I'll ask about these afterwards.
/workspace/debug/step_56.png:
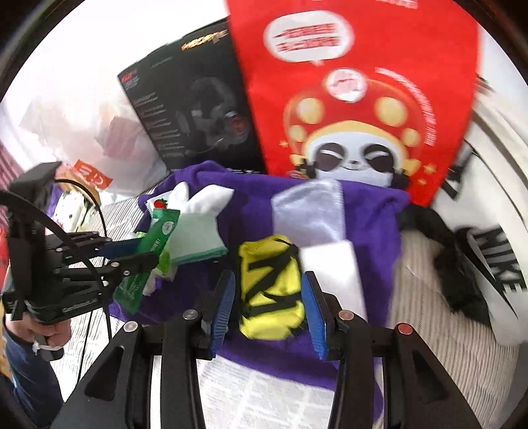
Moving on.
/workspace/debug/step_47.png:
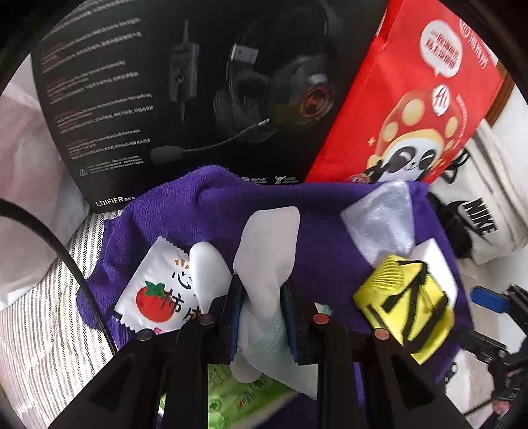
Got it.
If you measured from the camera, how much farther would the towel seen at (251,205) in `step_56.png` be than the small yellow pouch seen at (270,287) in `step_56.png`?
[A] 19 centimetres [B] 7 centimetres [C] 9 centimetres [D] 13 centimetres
C
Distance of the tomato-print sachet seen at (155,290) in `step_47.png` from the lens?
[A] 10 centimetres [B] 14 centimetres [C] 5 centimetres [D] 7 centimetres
A
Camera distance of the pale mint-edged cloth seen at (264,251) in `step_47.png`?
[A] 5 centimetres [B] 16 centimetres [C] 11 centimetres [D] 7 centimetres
C
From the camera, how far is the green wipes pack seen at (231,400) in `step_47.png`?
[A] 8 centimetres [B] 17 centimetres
A
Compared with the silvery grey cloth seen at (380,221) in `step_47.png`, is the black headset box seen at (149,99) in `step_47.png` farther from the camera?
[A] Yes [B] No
B
